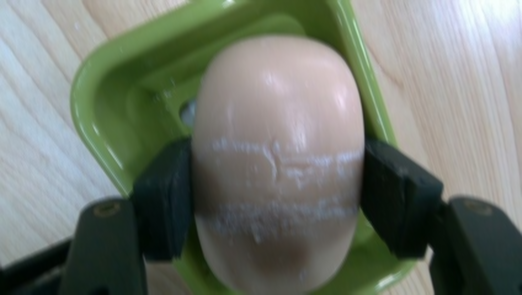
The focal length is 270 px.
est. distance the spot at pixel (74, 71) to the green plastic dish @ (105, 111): 39 mm
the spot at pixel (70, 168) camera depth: 114 mm
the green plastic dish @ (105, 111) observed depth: 83 mm
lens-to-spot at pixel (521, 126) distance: 153 mm
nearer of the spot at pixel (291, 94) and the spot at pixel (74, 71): the spot at pixel (291, 94)
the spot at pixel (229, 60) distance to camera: 77 mm
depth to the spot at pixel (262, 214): 78 mm
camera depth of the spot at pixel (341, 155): 78 mm
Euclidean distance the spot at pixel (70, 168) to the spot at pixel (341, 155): 111 mm
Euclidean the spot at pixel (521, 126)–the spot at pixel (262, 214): 170 mm
